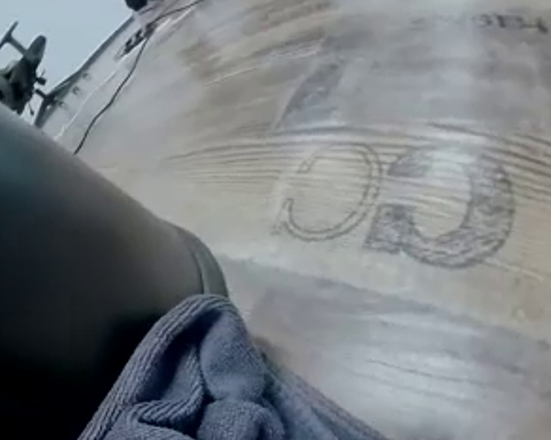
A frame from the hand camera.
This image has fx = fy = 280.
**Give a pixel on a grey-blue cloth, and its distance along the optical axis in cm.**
column 195, row 403, 8 centimeters

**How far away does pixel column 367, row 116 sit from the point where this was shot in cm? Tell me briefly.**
About 18 centimeters from the camera.

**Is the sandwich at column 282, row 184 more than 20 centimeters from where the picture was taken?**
I can't answer that: there isn't a sandwich in the photo.

